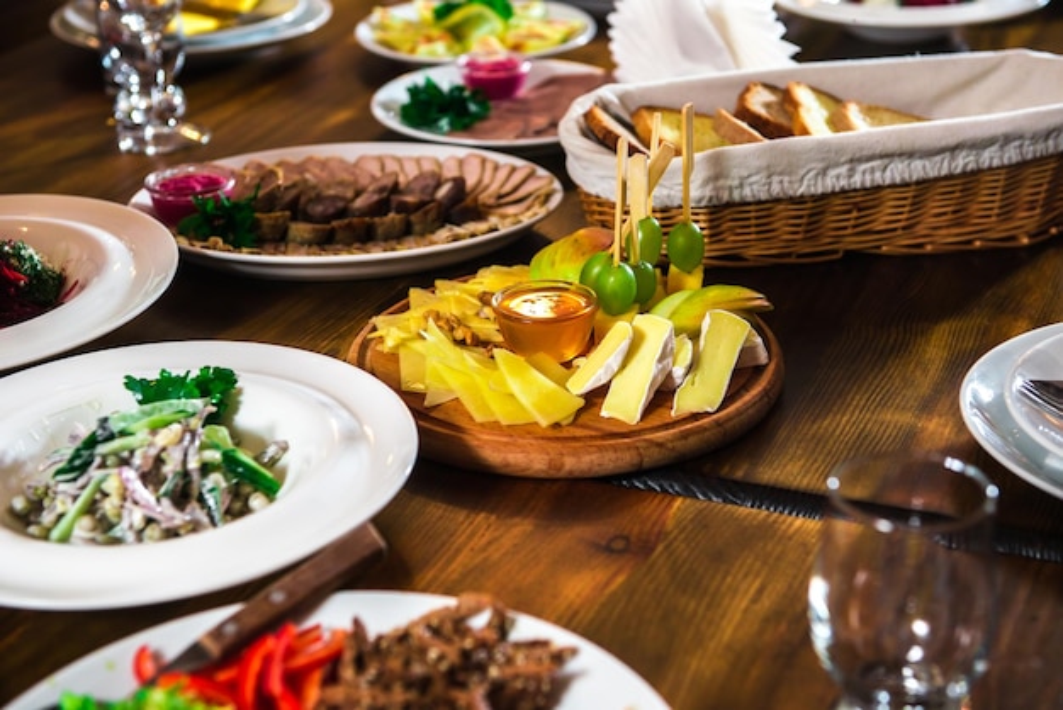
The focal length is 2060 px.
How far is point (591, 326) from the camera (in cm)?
128.0
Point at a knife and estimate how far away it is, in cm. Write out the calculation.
Position in the image: (284, 598)
Edges: (153, 678), (379, 535)
Size in the image = √((379 - 153)² + (678 - 535)²) = 267 px
Actual size ≈ 13.1 cm
Distance from the camera = focal length · actual size / size in the image = 2060 · 13.1 / 267 = 101.1 cm
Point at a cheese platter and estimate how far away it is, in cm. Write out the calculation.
Position in the image: (584, 430)
Edges: (357, 366), (771, 406)
Size in the image = √((771 - 357)² + (406 - 366)²) = 416 px
Actual size ≈ 24.2 cm
Distance from the camera = focal length · actual size / size in the image = 2060 · 24.2 / 416 = 119.8 cm
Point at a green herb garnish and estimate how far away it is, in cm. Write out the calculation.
Position in the image: (184, 386)
Edges: (126, 388), (235, 384)
Size in the image = √((235 - 126)² + (388 - 384)²) = 109 px
Actual size ≈ 6.3 cm
Distance from the camera = focal length · actual size / size in the image = 2060 · 6.3 / 109 = 119.1 cm
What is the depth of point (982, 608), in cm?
93.1
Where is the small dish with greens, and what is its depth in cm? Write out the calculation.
Position in the image: (151, 467)
Edges: (16, 515), (284, 440)
Size in the image = √((284 - 16)² + (515 - 440)²) = 278 px
Actual size ≈ 15.1 cm
Distance from the camera = focal length · actual size / size in the image = 2060 · 15.1 / 278 = 111.9 cm
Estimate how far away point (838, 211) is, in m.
1.456
